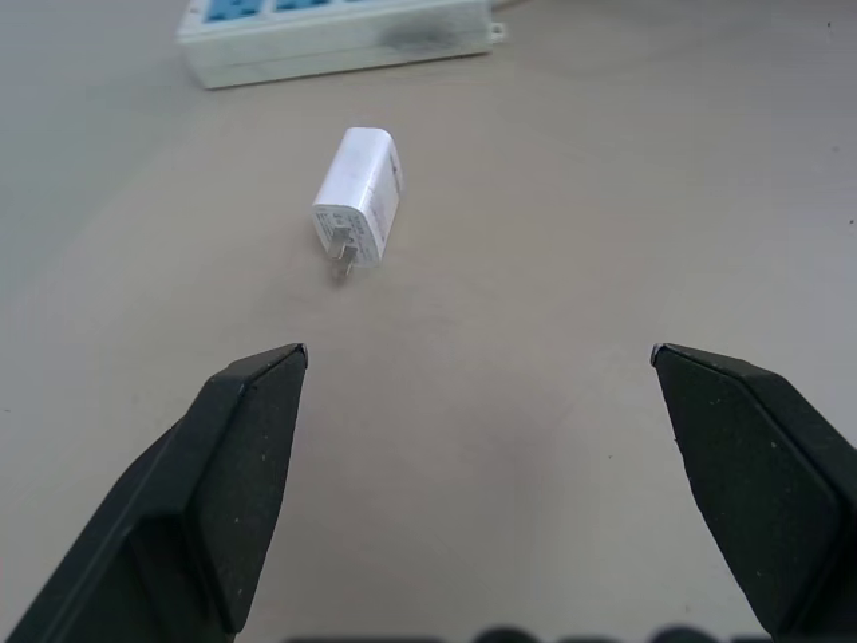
Prompt: Need to know how long the charger is before moving on.
Response: 6.0 cm.

Prompt: Say how far the charger is from the strip.
Response: 13.5 cm.

Prompt: Between the charger and the strip, which is further from where the shot was taken?
Response: The strip.

